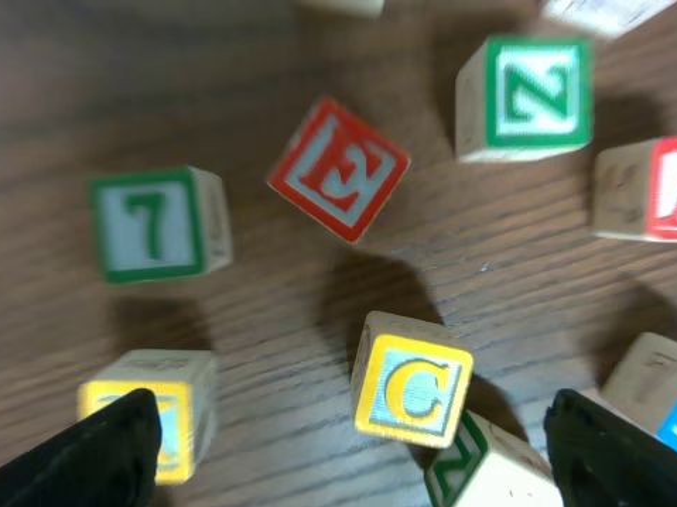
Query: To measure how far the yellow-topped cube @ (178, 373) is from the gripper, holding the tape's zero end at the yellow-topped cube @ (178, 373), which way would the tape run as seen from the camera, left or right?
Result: right
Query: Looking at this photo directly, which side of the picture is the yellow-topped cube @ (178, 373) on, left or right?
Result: left
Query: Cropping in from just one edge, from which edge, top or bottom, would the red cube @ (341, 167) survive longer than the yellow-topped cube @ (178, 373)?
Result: bottom
